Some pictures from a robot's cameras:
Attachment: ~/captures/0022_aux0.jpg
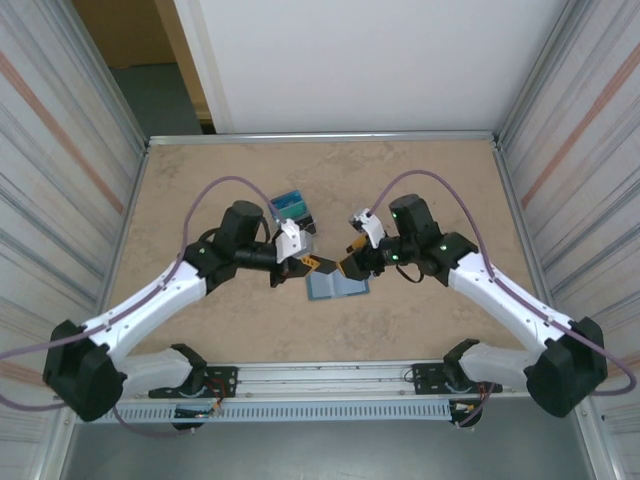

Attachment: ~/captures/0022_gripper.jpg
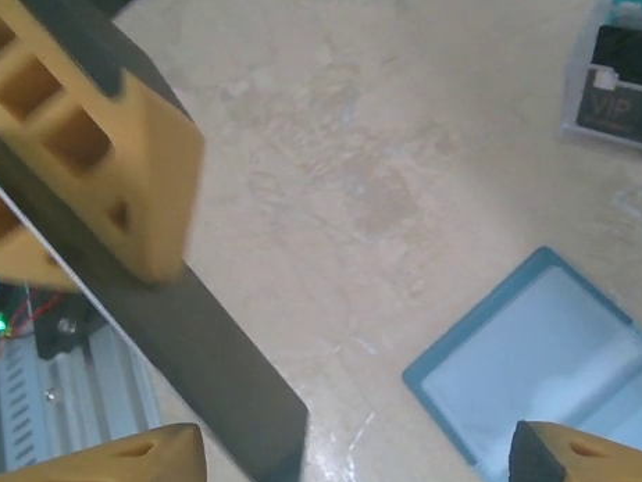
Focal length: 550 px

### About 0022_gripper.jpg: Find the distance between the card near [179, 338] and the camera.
10.3 centimetres.

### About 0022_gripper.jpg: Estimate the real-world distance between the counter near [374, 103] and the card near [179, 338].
31.5 centimetres.

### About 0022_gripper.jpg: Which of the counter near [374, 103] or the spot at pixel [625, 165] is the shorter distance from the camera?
The spot at pixel [625, 165].

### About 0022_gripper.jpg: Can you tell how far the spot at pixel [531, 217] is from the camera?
30.0 centimetres.

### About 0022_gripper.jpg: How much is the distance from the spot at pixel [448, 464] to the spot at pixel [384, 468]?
3.4 centimetres.

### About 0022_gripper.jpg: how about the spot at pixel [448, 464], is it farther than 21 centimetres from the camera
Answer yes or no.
Yes.

